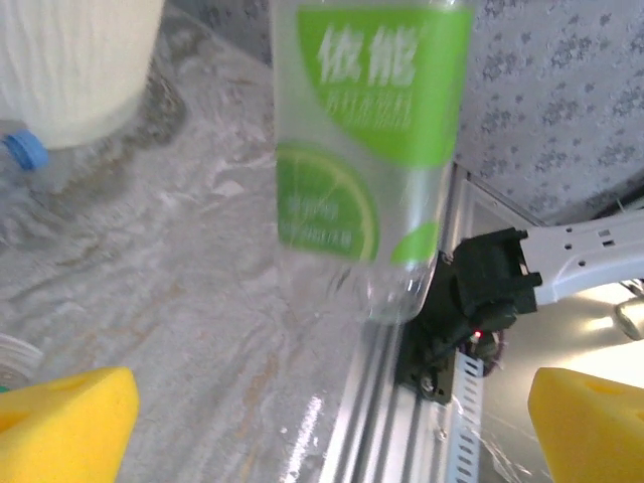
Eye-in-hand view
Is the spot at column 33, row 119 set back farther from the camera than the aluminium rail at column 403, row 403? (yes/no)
No.

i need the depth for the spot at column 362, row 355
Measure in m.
About 0.418m.

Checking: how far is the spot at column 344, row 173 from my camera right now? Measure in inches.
About 4.6in.

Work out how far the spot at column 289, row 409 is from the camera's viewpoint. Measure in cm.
About 35.7cm.

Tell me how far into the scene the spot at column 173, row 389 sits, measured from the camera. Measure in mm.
About 322mm.

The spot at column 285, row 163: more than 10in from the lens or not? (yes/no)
No.

